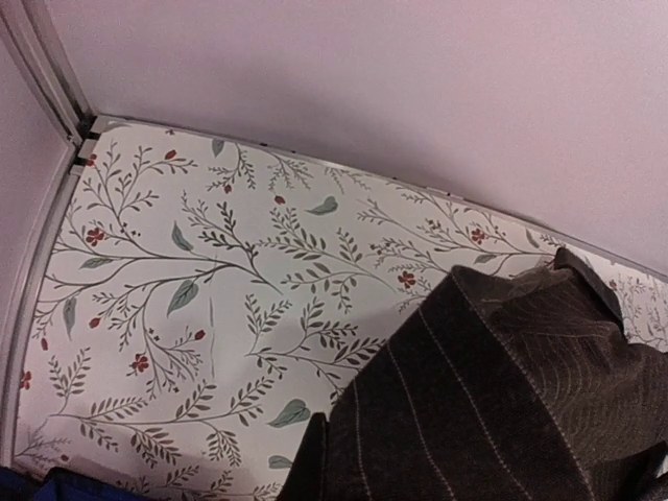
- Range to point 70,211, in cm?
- Roughly 24.2 centimeters from the viewpoint.
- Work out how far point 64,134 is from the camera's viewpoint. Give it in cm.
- About 26.6 centimeters from the camera.
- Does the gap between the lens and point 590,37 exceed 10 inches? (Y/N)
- N.
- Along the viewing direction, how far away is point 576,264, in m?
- 0.346 meters from the camera.
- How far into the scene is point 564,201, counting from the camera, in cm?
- I'd estimate 31.4 centimeters.
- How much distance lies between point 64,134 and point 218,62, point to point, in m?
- About 0.184 meters, straight-line.
